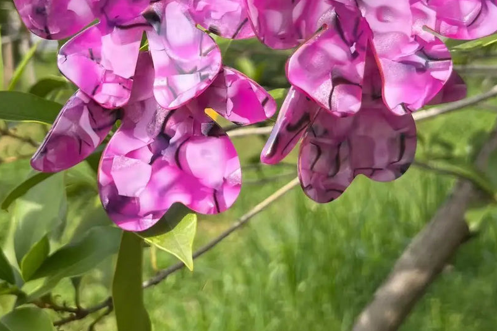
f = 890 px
The range from the camera to the flower-shaped acrylic earring at (371, 18) is 7.3 inches.
Between the marbled acrylic petal at (164, 162) and the green leaf at (132, 312), the more distant from the lens is the green leaf.
To fit around the marbled acrylic petal at (164, 162), the fingers should spread 1.2 inches.
The direct distance between the green leaf at (132, 312) and the marbled acrylic petal at (164, 162) works out to 2.7 inches.
